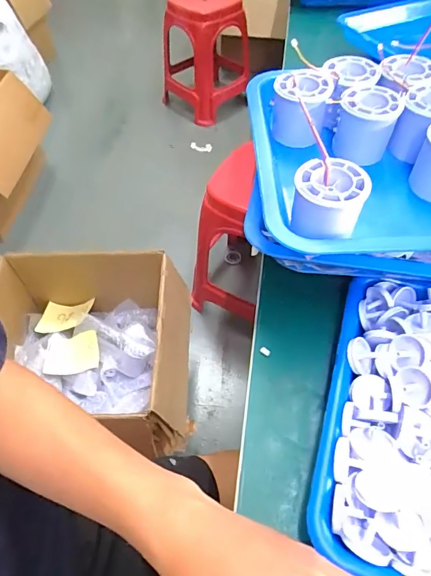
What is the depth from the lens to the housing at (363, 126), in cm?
39.0
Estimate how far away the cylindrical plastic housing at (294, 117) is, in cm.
40.4
